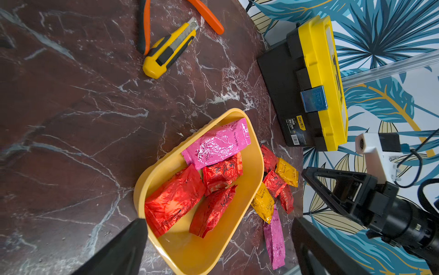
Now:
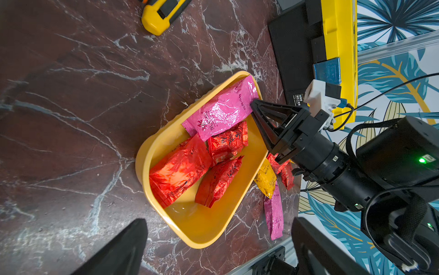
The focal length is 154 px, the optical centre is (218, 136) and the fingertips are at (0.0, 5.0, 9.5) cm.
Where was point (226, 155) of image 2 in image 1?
[221, 184]
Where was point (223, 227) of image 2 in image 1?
[216, 258]
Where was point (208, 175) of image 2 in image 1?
[203, 204]
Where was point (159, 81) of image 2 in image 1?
[157, 116]
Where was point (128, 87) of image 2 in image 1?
[128, 124]
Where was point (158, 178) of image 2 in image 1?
[154, 206]
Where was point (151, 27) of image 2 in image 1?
[150, 73]
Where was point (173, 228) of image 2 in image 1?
[166, 259]
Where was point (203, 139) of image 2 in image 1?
[198, 168]
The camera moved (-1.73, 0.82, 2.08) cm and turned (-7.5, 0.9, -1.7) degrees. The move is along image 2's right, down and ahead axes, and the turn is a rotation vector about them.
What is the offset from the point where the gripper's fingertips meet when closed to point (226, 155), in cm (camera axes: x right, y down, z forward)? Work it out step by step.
Match in image 1: (221, 184)
Lens distortion: small
Corrected for the turn = (221, 184) rotated by (7.5, -0.9, 1.7) degrees = (217, 163)
Parallax in x = 217 - 226 = -9 px, too small to triangulate
Depth by eye ≈ 28.7 cm
Right of the camera ≈ 1.4 cm
Down from the camera ≈ 3.2 cm
From the fingertips = (right, down, depth) - fingertips = (1.4, 3.2, 28.7) - (0.0, 5.0, 9.5) = (1.4, -1.8, 19.2) cm
Is that point where the fingertips would close? no
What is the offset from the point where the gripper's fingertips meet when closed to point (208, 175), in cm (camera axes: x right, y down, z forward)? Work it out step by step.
Match in image 1: (203, 204)
Lens distortion: small
Corrected for the turn = (203, 204) rotated by (7.5, -0.9, 1.7) degrees = (200, 181)
Parallax in x = 200 - 208 = -8 px, too small to triangulate
Depth by eye ≈ 26.8 cm
Right of the camera ≈ -1.8 cm
Down from the camera ≈ 6.3 cm
From the fingertips = (right, down, depth) - fingertips = (-1.8, 6.3, 26.8) - (0.0, 5.0, 9.5) = (-1.8, 1.3, 17.3) cm
Is that point where the fingertips would close? no
